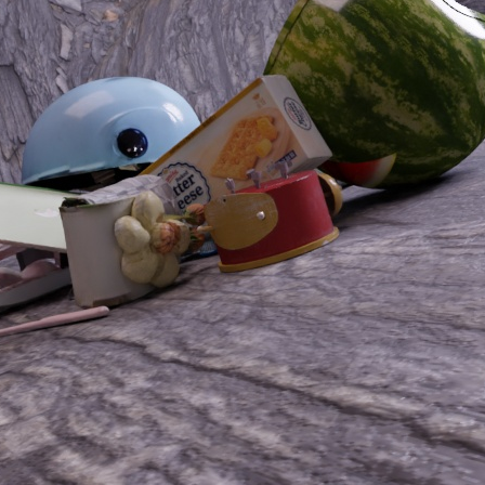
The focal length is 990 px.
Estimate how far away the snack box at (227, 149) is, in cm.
107.0
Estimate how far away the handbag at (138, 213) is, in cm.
99.0
